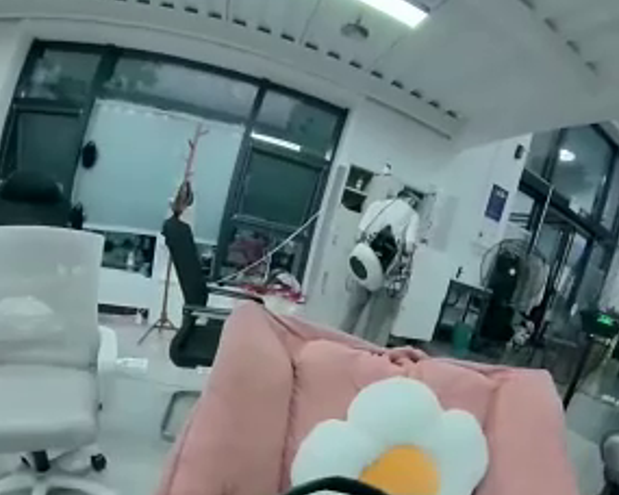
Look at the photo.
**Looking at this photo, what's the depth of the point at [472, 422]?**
0.45 metres

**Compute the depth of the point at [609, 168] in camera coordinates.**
4.88 metres

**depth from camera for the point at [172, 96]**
3.71 metres

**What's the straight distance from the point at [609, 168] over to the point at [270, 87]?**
6.09 metres

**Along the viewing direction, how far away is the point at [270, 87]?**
3.90 metres

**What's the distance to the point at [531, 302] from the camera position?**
4.04 metres

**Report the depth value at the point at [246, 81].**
3.83 metres

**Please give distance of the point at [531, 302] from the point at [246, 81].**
4.65 metres

